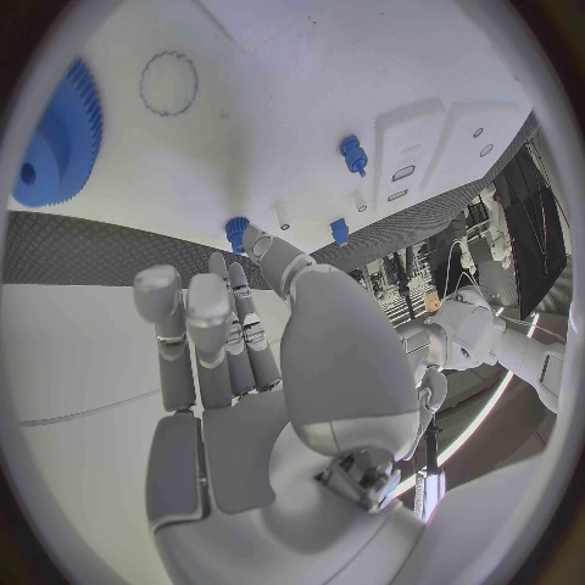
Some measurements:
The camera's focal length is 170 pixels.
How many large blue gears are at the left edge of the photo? There is one large blue gear at the left edge.
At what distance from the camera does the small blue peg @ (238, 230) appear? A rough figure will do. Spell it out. one hundred twenty-eight millimetres
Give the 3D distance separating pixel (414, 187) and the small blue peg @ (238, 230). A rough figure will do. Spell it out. one hundred ninety-two millimetres
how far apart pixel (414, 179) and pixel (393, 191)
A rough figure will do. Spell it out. twenty-seven millimetres
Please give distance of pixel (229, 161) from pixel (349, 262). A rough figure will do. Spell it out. four hundred twenty millimetres
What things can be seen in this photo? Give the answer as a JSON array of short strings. ["grey robot hand", "large blue gear", "small blue toothed part", "other small blue parts", "white work surface", "white robot arm in the background", "curved strip of light"]
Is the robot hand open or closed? Partly open, fingers bent
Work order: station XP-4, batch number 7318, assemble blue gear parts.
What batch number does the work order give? The work order gives batch number 7318.
